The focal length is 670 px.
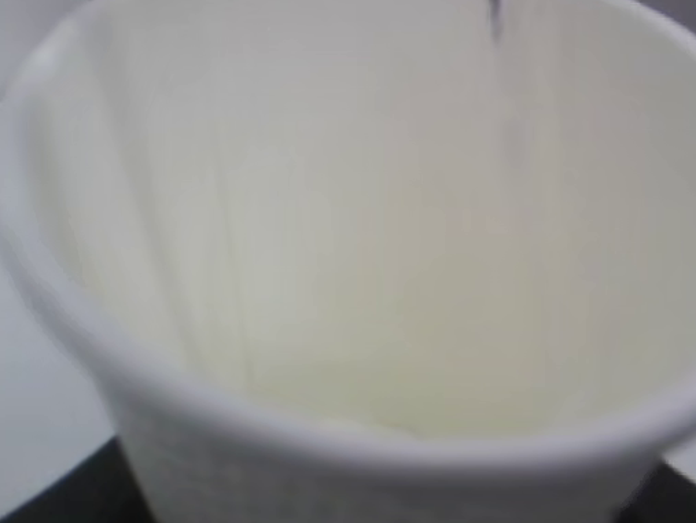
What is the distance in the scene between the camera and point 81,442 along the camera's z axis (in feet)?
1.097

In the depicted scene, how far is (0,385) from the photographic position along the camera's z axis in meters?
0.361

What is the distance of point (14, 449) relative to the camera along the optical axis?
13.04 inches

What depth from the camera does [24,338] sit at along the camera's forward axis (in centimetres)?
39.0

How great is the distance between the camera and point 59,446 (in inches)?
13.11

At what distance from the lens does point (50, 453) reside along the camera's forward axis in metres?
0.330

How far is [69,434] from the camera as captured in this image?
0.338 metres

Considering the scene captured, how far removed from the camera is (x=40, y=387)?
36.1 cm

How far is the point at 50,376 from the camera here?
367mm
